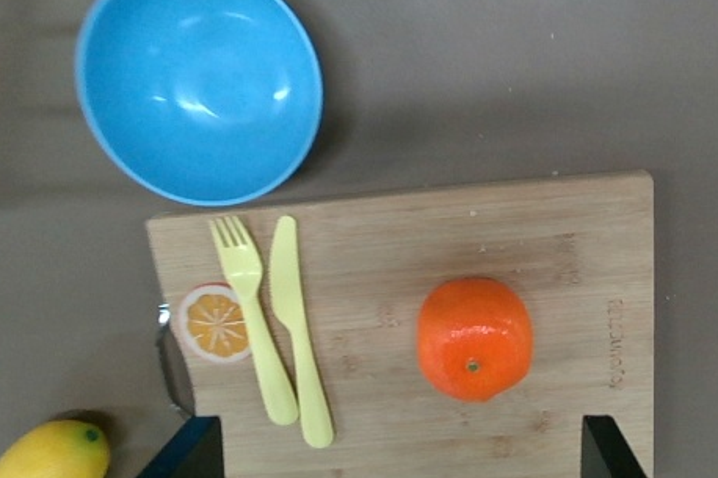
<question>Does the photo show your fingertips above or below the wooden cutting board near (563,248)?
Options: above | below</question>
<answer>below</answer>
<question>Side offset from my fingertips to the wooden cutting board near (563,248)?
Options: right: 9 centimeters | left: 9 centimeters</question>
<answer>right: 9 centimeters</answer>
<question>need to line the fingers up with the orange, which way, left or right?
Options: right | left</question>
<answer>right</answer>
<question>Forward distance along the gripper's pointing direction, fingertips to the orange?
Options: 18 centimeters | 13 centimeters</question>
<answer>18 centimeters</answer>
